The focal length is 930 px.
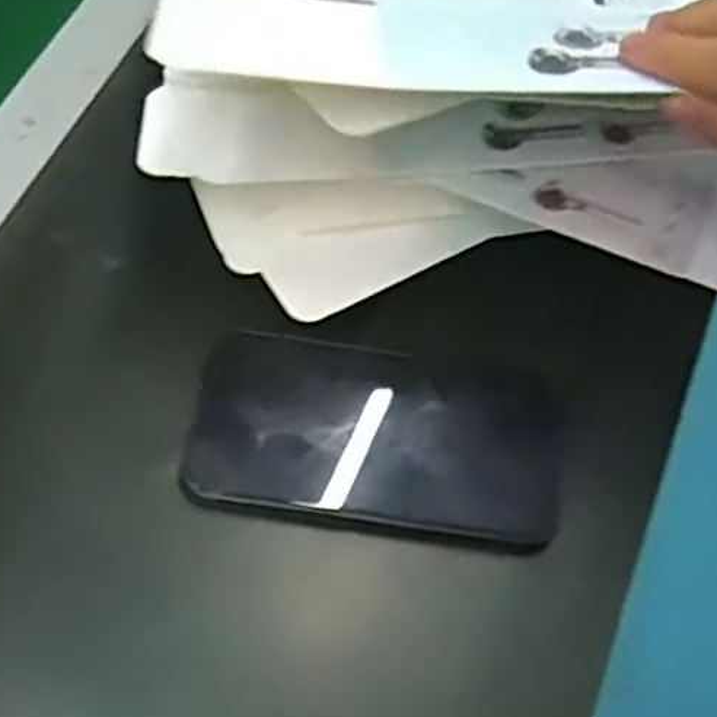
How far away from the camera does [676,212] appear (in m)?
0.370

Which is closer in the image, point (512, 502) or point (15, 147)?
point (512, 502)

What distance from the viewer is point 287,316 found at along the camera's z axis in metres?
0.380

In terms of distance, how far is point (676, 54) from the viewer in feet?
0.929

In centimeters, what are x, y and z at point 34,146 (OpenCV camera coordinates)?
(-14.8, -9.6, 41.5)

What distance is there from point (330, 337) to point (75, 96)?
0.550 ft

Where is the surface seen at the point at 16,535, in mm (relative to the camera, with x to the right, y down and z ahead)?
(-134, 70, 360)

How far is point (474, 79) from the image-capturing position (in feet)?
0.975

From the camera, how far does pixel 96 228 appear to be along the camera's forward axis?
15.84 inches

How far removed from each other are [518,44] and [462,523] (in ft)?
0.589

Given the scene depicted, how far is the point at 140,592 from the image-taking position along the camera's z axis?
0.357m

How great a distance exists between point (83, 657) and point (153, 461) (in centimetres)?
7.9

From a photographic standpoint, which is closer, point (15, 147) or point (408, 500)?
point (408, 500)

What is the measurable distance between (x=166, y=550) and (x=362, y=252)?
5.62 inches

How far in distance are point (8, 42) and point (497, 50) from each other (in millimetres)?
289

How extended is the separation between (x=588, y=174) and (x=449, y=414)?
11.2 cm

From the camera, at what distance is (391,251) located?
379 mm

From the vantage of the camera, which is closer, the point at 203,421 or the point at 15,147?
the point at 203,421

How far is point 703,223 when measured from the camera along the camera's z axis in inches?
14.38

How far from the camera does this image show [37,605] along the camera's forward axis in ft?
1.149

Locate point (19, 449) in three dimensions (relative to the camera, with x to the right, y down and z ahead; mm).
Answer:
(-138, 37, 373)
